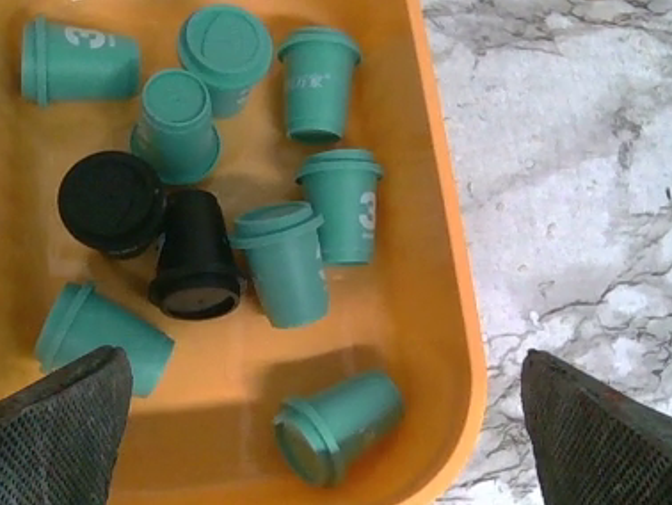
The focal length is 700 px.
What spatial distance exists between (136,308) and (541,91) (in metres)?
0.219

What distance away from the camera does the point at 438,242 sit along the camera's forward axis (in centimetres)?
24.5

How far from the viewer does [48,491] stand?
0.109m

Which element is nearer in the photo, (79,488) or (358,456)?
(79,488)

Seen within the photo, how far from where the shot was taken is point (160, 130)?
25.3cm

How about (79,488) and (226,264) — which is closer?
(79,488)

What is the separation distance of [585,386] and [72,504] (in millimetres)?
89

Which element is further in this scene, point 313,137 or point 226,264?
point 313,137

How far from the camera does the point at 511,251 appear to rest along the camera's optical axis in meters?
0.317

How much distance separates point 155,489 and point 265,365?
0.202ft

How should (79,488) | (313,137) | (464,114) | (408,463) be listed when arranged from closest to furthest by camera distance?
(79,488), (408,463), (313,137), (464,114)

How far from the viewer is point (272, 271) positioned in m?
0.254

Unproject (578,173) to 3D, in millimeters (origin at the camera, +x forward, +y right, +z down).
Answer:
(337, 117, -38)

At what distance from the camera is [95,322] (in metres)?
0.236

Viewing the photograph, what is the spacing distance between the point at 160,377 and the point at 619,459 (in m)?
0.200

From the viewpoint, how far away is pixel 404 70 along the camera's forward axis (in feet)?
0.871

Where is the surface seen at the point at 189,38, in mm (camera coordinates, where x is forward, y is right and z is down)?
(260, -54, -79)

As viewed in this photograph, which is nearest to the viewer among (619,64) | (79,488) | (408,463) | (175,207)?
(79,488)

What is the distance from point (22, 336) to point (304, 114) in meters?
0.138

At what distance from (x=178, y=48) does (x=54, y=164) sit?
0.227ft

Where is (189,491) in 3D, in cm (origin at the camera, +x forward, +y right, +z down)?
(25.2, -5.4, 8.8)

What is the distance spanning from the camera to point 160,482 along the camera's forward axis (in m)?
0.252

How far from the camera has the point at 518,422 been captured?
294 mm
